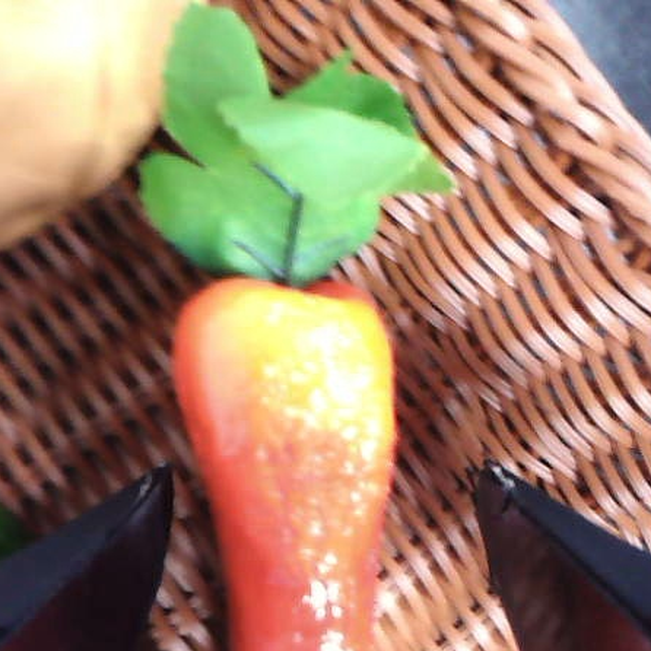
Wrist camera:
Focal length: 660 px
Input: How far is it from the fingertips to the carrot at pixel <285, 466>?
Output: about 22 millimeters
